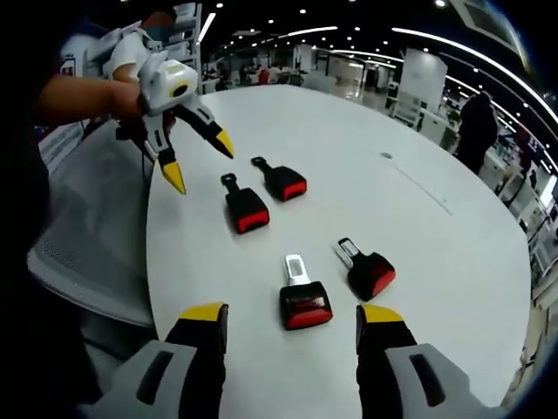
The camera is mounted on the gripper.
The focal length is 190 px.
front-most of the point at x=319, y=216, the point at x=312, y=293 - The point at x=312, y=293
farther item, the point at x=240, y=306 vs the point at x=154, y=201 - The point at x=154, y=201
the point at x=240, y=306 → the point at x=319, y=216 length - 17.7 cm
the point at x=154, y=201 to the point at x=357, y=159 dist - 47.3 cm
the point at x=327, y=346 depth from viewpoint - 16.0 cm
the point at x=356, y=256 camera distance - 22.1 cm
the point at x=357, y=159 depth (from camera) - 42.8 cm
